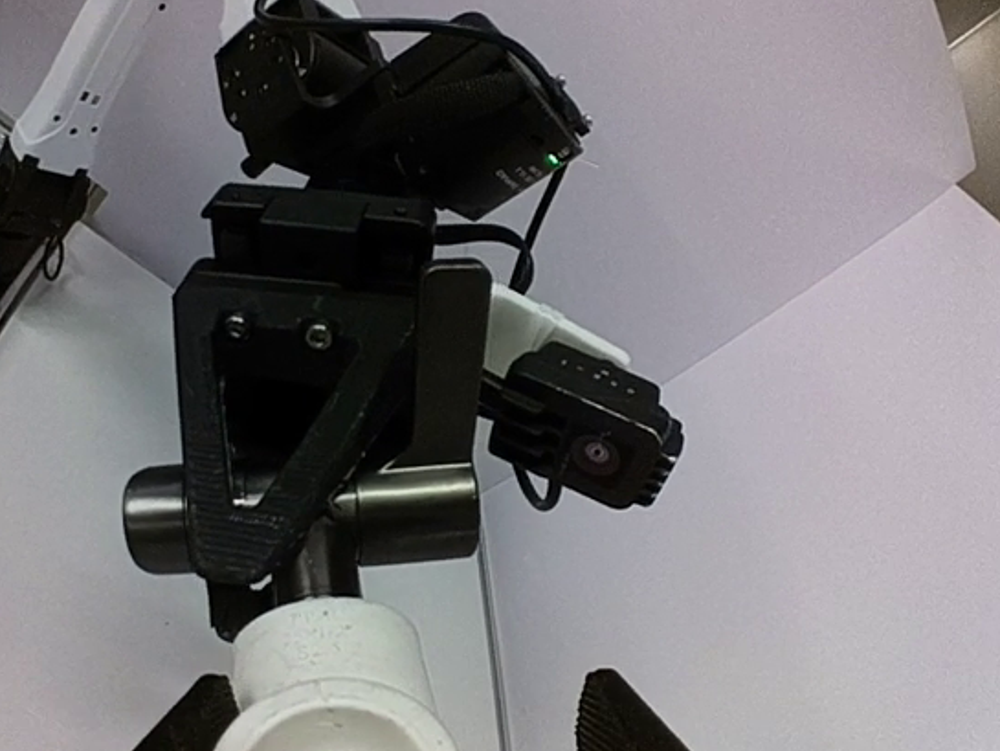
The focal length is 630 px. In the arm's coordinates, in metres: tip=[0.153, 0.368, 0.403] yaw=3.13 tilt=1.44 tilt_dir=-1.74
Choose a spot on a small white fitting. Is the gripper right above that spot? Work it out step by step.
Small white fitting: at (336, 739)
Going straight down, the gripper lands at: (410, 704)
Offset right in the image ≈ -0.014 m
Offset up in the image ≈ -0.009 m
Image right, in the arm's axes = (cos(yaw), sin(yaw)) = (cos(3.13), sin(3.13)) = (-1.000, 0.012)
Image up, in the arm's axes = (-sin(yaw), cos(yaw)) = (-0.012, -1.000)
Move = offset right · image right + offset up · image up = -0.014 · (-1.000, 0.012) + (-0.009) · (-0.012, -1.000) = (0.014, 0.009) m
New position = tip + move = (0.153, 0.368) + (0.014, 0.009) = (0.167, 0.377) m
Distance to move = √(0.014² + 0.009²) = 0.017 m
Lined up (within 0.02 m)? 0.017 < 0.02, so yes
